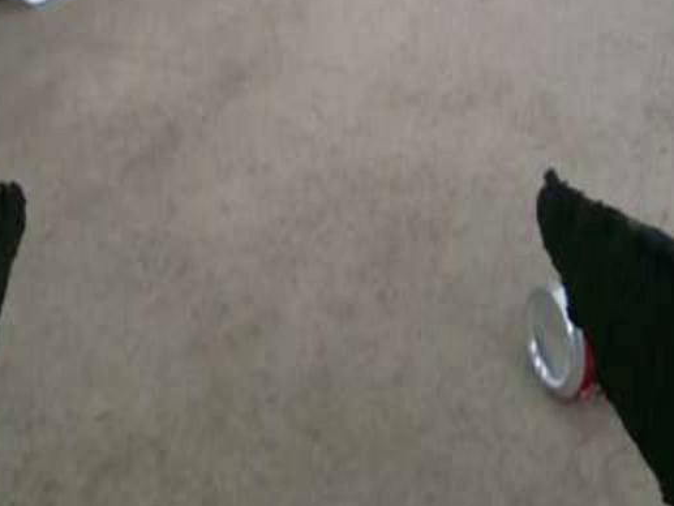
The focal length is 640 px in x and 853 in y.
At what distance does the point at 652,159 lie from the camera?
582 millimetres

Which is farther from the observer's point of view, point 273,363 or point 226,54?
point 226,54

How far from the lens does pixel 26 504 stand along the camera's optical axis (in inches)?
15.04

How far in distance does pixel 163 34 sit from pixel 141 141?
0.24m

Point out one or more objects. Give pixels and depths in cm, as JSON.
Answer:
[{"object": "can", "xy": [558, 354], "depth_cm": 40.7}]

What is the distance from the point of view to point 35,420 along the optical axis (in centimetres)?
42.5

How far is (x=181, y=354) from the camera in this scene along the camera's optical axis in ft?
1.51

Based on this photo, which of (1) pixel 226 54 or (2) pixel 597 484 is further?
(1) pixel 226 54

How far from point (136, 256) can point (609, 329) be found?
1.571ft

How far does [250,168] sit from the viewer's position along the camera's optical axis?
2.029ft

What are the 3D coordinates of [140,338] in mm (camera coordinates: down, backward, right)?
(49, -472, -151)

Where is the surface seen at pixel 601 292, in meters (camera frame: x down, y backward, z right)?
(0.005, -0.116, 0.044)

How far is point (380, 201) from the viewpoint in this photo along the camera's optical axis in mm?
569

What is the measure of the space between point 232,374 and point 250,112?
309mm

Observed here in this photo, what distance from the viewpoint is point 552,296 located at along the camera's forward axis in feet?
1.32

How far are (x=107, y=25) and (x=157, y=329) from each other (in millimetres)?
566

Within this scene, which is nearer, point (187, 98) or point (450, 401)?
point (450, 401)

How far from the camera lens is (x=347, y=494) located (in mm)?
381
